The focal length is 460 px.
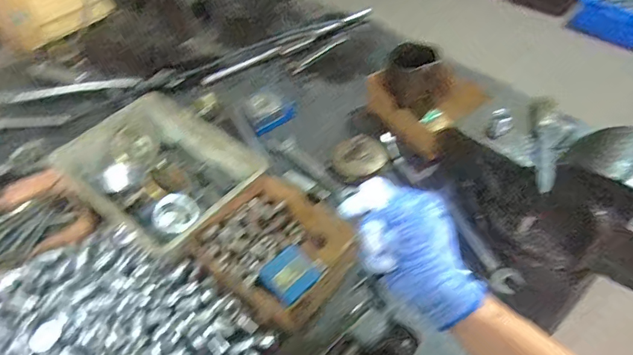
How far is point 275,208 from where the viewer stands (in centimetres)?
58.2

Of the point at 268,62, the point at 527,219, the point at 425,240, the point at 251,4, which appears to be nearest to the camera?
the point at 425,240

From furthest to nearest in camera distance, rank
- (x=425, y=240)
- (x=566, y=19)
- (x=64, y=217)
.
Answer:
1. (x=566, y=19)
2. (x=64, y=217)
3. (x=425, y=240)

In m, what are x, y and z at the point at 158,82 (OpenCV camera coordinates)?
(-0.271, -0.164, 0.783)

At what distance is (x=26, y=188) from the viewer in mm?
610

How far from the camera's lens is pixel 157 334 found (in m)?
0.483

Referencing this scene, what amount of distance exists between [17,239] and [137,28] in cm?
51.0

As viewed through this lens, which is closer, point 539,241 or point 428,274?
point 428,274

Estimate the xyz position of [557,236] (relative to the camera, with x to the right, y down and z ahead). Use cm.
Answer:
(27.8, 6.8, 52.4)

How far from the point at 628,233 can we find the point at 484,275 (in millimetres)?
152

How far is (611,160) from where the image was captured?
455mm

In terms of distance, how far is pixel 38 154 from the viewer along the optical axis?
0.683 metres

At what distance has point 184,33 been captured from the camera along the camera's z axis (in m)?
0.890

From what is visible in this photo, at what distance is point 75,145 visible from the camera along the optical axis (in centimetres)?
61.5

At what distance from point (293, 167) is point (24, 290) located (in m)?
0.352

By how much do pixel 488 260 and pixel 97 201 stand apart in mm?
477

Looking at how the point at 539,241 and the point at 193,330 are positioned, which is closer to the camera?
the point at 193,330

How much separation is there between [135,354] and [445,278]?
323mm

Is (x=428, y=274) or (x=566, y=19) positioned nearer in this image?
(x=428, y=274)

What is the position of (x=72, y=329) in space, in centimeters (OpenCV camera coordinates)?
(-25.1, 15.7, 47.0)

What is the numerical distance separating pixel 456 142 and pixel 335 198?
17.4cm

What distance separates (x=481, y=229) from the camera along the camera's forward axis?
1.906 ft

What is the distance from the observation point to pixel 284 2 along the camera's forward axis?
0.950m
